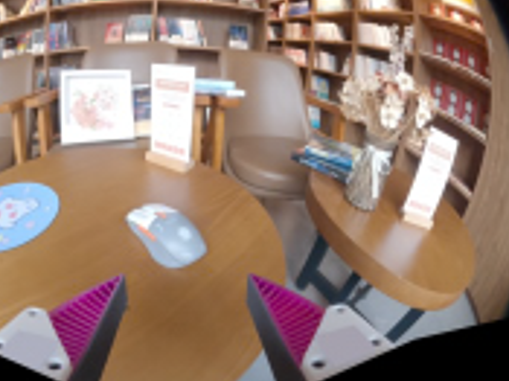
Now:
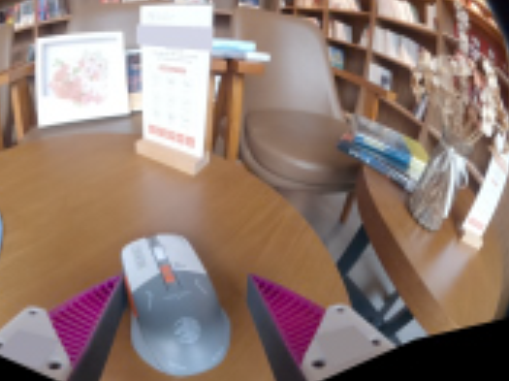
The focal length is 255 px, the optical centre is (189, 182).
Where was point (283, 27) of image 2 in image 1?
[262, 64]
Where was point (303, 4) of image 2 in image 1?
[292, 36]
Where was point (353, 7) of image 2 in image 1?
[336, 36]
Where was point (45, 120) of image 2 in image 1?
[66, 139]
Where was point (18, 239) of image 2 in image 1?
[72, 203]
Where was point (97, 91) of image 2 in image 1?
[109, 118]
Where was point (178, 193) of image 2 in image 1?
[173, 181]
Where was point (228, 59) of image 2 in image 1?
[212, 96]
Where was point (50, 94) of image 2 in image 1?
[71, 118]
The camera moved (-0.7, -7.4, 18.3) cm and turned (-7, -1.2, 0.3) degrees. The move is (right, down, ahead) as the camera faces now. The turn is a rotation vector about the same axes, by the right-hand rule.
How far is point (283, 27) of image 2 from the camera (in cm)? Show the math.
Same point in image 1: (262, 64)
Lens distortion: too large to triangulate
Estimated depth ≈ 83.3 cm
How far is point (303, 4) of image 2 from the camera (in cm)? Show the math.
Same point in image 1: (292, 36)
Lens distortion: too large to triangulate
Estimated depth ≈ 245.9 cm
